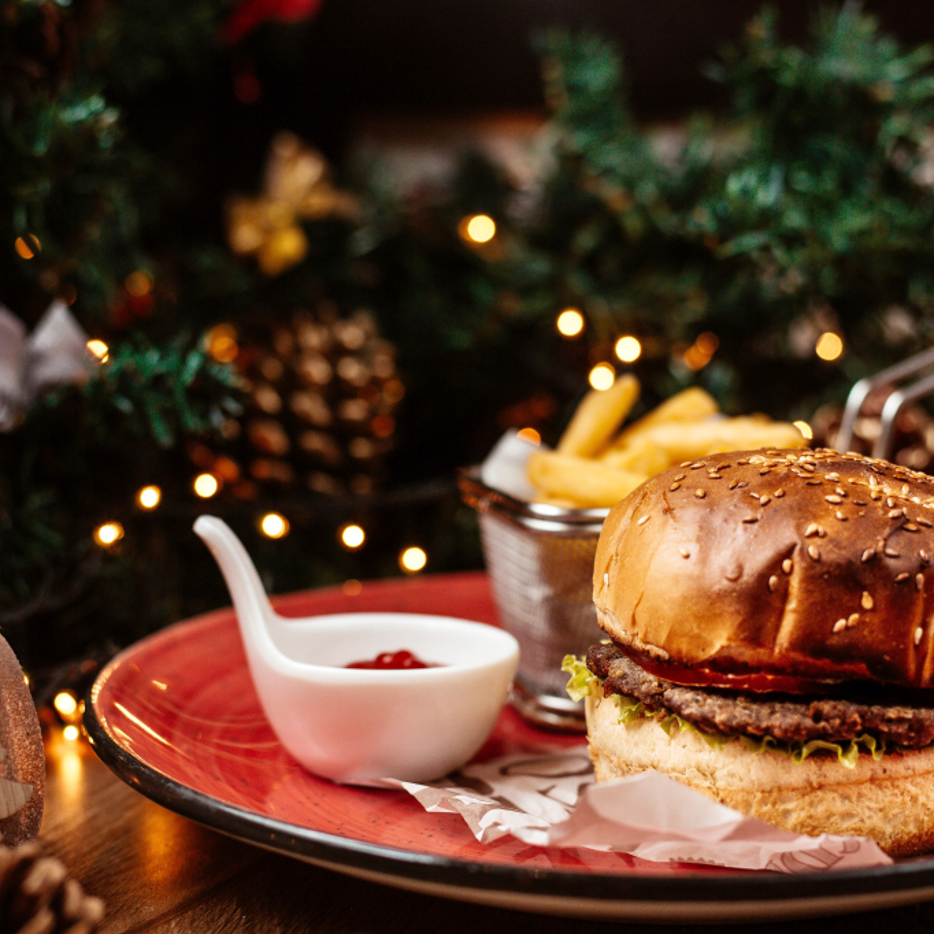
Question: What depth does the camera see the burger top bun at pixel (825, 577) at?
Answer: Close to 14.8 in.

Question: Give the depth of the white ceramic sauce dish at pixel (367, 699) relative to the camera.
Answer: Approximately 16.4 in.

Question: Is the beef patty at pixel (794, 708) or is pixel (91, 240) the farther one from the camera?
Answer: Pixel (91, 240).

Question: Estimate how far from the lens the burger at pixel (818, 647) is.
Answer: It's roughly 14.8 in from the lens.

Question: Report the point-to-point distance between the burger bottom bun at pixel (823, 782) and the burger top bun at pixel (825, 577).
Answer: Looks like 1.9 in.

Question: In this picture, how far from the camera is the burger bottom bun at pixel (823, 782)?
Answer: Its depth is about 15.1 in.

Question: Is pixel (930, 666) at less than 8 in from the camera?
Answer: no

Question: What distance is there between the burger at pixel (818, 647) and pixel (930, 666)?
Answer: It's about 1.1 in.

